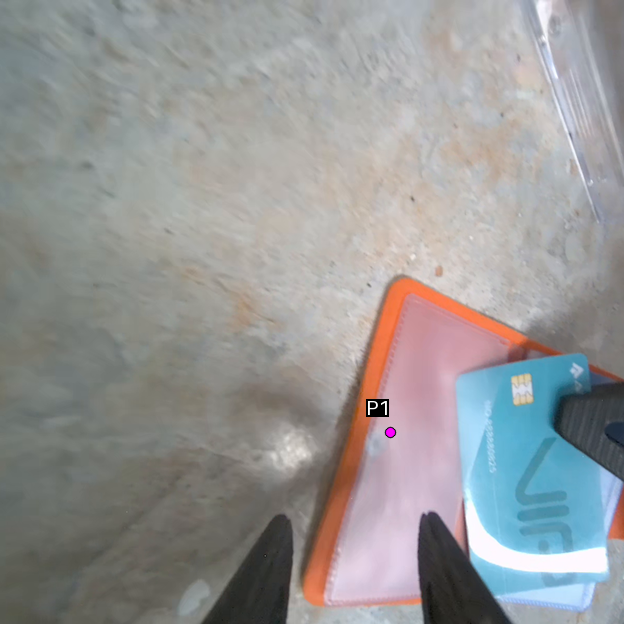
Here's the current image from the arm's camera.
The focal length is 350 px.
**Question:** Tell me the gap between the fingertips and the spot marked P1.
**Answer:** 3.5 centimeters.

